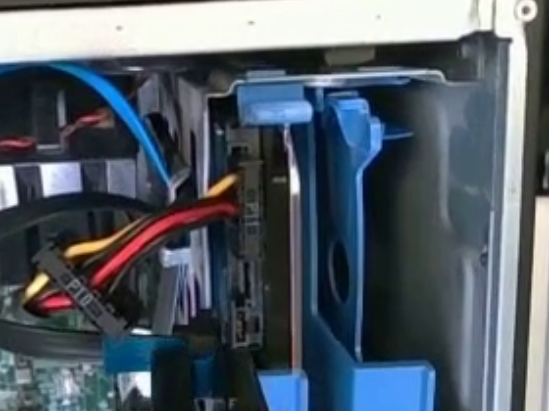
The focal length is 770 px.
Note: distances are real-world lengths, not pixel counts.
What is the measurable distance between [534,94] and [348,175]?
57 mm

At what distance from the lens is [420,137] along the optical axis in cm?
23.9

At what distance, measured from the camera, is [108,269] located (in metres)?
0.157

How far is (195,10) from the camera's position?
0.533 feet

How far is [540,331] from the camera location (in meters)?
0.410

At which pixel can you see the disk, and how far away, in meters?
(238, 251), 0.194 meters

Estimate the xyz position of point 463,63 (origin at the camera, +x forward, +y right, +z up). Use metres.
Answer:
(0.195, 0.045, 0.035)

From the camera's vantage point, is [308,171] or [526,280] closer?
[526,280]

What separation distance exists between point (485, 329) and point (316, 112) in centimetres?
7.4

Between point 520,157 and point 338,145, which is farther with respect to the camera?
point 338,145

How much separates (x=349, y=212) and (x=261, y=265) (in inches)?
1.55

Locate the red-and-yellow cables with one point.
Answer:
(134, 247)

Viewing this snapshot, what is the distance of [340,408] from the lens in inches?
8.60

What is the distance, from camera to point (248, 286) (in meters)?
0.201

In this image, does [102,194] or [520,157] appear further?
[102,194]

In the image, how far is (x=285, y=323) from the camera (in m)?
0.206

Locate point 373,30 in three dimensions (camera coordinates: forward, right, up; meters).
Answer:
(0.173, 0.021, 0.039)

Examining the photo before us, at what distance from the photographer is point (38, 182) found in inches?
9.25
